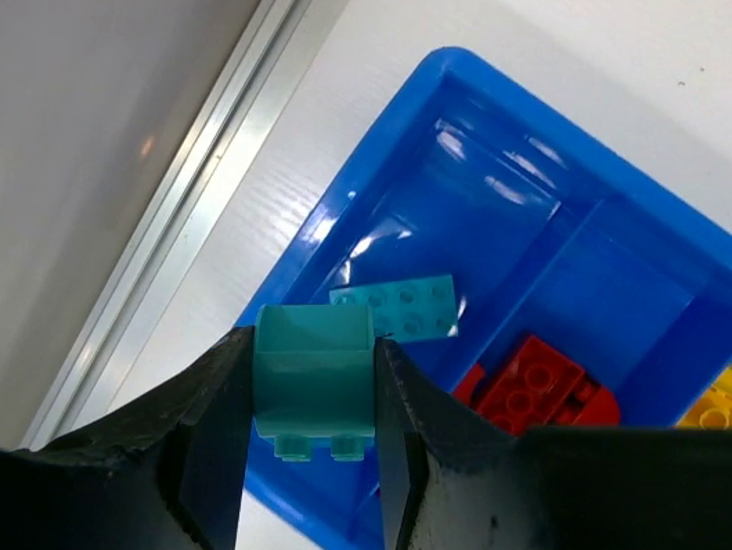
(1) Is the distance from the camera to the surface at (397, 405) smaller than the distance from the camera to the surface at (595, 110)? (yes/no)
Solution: Yes.
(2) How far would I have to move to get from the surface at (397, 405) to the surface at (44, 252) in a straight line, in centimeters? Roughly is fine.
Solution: 24
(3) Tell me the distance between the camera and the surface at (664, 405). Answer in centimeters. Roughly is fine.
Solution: 25
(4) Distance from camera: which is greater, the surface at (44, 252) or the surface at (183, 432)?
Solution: surface at (44, 252)
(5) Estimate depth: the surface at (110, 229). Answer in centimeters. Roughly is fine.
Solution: 30
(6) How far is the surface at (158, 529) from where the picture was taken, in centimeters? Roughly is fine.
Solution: 7
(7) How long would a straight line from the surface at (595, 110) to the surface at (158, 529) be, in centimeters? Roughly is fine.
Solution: 29
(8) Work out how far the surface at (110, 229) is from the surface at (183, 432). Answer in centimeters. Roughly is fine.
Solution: 26
